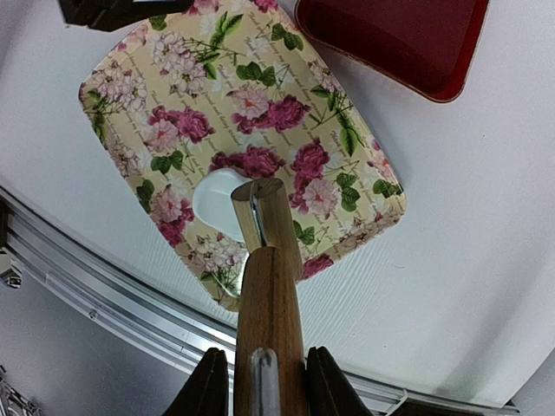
depth at the floral tray located at (173, 87) = 26 cm
camera depth of the rolling pin located at (269, 303) = 10 cm
the red tray located at (390, 43) depth (from camera) = 23 cm
distant one of the surface at (388, 48), the surface at (142, 326) = the surface at (142, 326)
